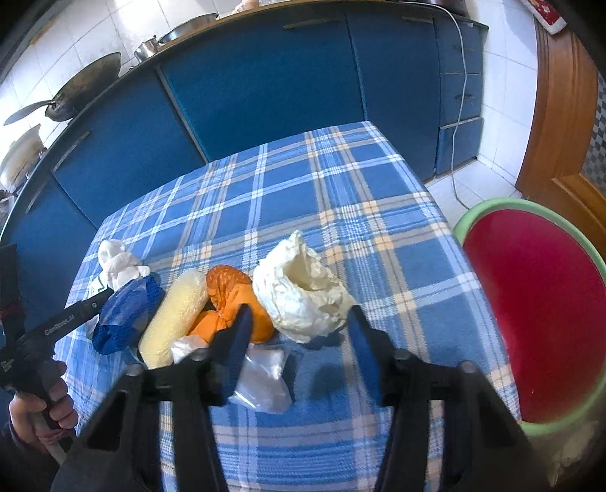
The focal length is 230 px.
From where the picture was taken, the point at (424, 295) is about 13 centimetres away.
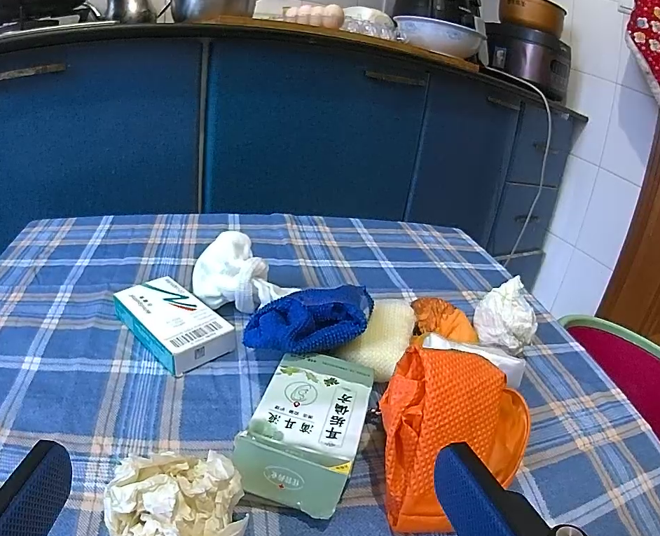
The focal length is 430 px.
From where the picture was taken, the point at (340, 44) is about 68 centimetres away.
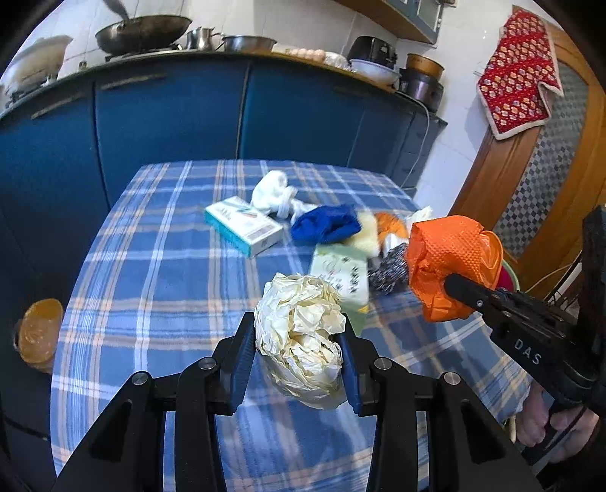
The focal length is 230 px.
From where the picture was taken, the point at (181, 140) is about 47 centimetres away.
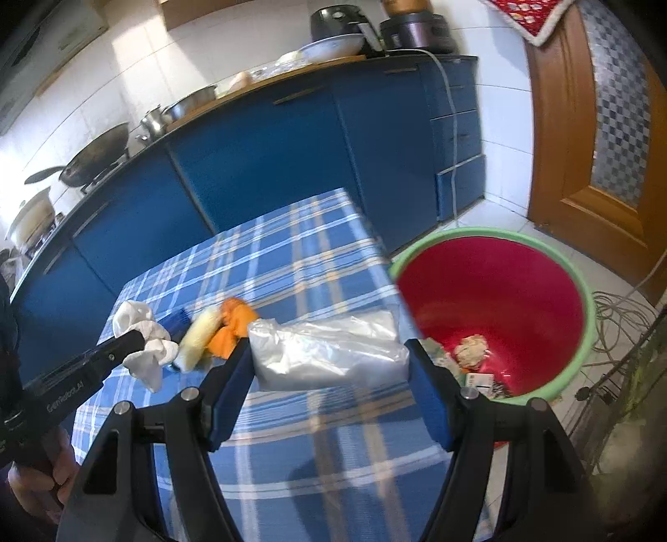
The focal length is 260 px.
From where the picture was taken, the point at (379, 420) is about 16 centimetres away.
